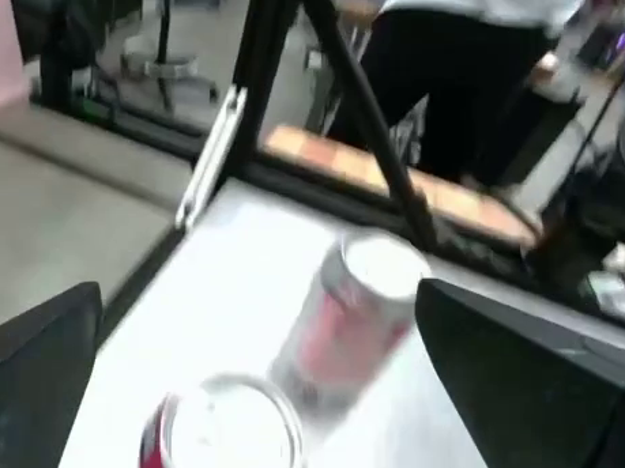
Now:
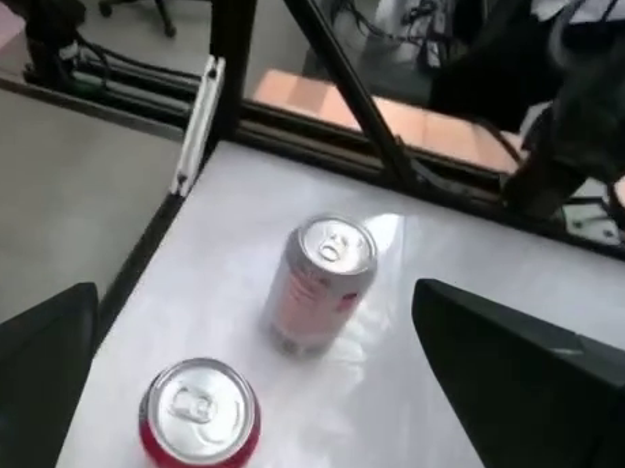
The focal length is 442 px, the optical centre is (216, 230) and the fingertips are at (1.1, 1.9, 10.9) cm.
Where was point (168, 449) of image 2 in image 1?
out of view
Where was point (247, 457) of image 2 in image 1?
out of view
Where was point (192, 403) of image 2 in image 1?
[222, 423]
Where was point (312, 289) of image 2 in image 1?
[356, 314]
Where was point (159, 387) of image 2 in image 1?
[177, 403]
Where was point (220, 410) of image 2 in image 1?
[259, 434]
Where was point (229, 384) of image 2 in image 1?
[268, 404]
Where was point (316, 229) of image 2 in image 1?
[359, 247]
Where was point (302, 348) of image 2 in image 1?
[326, 400]
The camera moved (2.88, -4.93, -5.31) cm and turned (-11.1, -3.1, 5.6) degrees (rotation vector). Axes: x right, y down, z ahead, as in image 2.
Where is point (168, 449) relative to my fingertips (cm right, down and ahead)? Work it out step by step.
Match in image 1: out of view, so can't triangulate
Estimated depth ≈ 21.9 cm
Right of the camera = (x - centre x) · depth / focal length = (168 - 216) · 21.9 / 442 = -2.4 cm
Down from the camera = (y - centre y) · depth / focal length = (449 - 230) · 21.9 / 442 = 10.9 cm
From the fingertips = (right, down, depth) - fingertips = (-2.4, 10.9, 21.9) - (1.1, 1.9, 10.9) = (-3.5, 9.0, 11.0) cm
Between the fingers? no
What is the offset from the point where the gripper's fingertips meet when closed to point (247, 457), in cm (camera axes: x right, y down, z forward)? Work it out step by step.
Match in image 1: out of view, so can't triangulate
Estimated depth ≈ 22.5 cm
Right of the camera = (x - centre x) · depth / focal length = (247 - 216) · 22.5 / 442 = 1.6 cm
Down from the camera = (y - centre y) · depth / focal length = (457 - 230) · 22.5 / 442 = 11.6 cm
From the fingertips = (right, down, depth) - fingertips = (1.6, 11.6, 22.5) - (1.1, 1.9, 10.9) = (0.5, 9.7, 11.6) cm
Between the fingers? no
